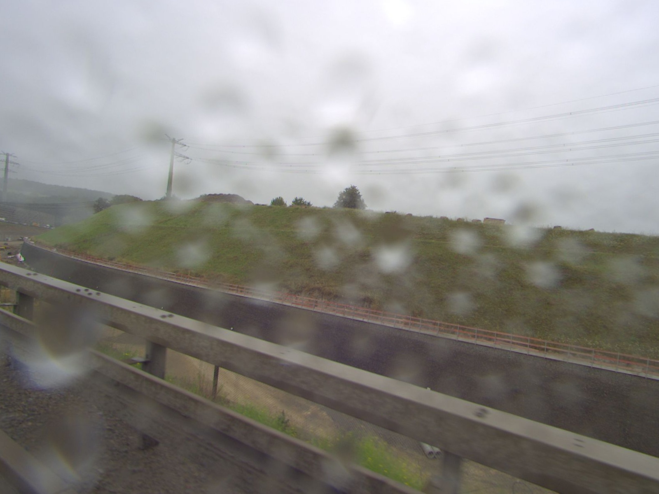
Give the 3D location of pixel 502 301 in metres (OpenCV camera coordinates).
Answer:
(18.64, 5.61, 42.75)

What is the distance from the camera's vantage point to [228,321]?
192 feet

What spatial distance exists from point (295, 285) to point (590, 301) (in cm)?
3593

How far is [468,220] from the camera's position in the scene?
64.0 m

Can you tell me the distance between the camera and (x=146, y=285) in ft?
249

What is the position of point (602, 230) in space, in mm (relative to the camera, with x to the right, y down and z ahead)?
(35798, -2084, 51625)

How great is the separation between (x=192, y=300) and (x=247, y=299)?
43.3 feet

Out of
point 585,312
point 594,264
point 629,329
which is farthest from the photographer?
point 594,264

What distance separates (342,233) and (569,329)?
4232cm

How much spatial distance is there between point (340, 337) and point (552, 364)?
21.9 m

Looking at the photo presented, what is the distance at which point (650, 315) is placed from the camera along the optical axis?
35.5 meters

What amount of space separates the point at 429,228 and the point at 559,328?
3019cm

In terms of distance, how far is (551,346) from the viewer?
3330 cm

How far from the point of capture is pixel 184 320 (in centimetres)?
6549

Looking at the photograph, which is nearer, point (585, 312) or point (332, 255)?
point (585, 312)

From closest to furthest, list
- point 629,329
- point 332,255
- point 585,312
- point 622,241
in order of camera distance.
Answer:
point 629,329, point 585,312, point 622,241, point 332,255

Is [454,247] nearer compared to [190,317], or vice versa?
[454,247]

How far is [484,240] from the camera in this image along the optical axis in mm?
57688

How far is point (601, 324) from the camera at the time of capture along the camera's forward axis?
36197 millimetres

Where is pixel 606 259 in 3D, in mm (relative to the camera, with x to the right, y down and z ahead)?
(30869, 1341, 43858)

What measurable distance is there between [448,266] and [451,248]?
14.9 feet

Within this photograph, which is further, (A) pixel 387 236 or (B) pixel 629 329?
(A) pixel 387 236

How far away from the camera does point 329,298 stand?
53370mm
